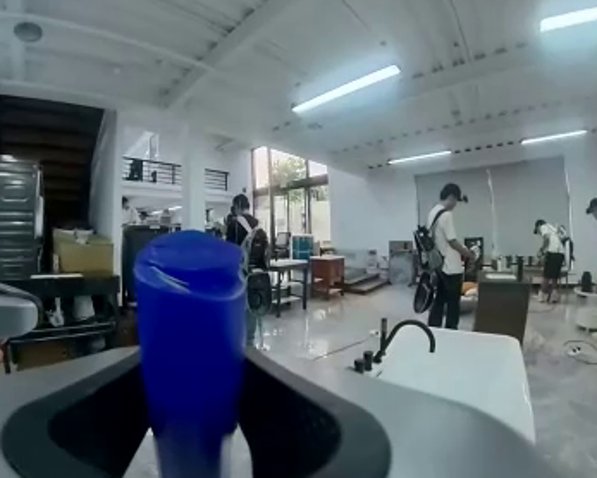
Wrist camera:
How much distance separates the camera from point (28, 131)?
186 centimeters.
Quick one: point (21, 136) nearer the lens than point (350, 162)? Reply YES or NO.
YES.
What's the z-distance of point (157, 55) from the camera?
187 centimeters.
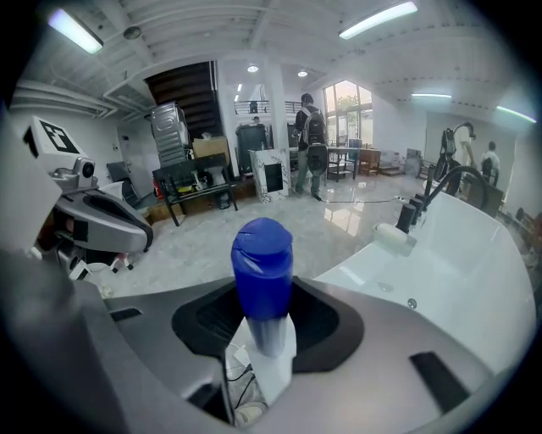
How much distance separates the camera from the blue bottle at pixel (263, 269)?
6 centimeters.
Quick one: point (242, 165) nearer the lens than point (265, 170)? Reply YES or NO.
NO.
What's the z-distance of point (382, 258) from the camera?
24 centimeters.
